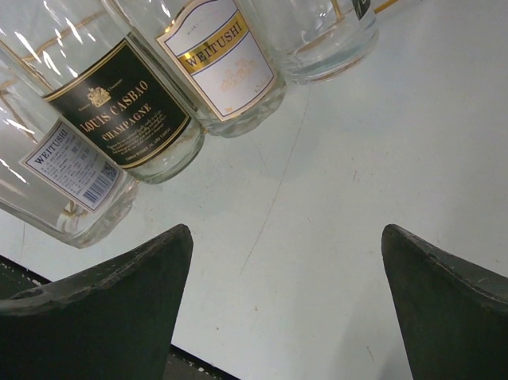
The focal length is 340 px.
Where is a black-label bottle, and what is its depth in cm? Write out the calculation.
Pixel: (117, 106)
Opposite edges: (50, 104), (124, 26)
Apparent span = √((124 - 50)² + (104 - 26)²) = 108 px
Real span ≈ 7.9 cm
Distance = focal length · real span / apparent span = 340 · 7.9 / 108 = 24.9 cm
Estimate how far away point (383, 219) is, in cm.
33.2
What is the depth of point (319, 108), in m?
0.35
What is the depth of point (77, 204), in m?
0.28
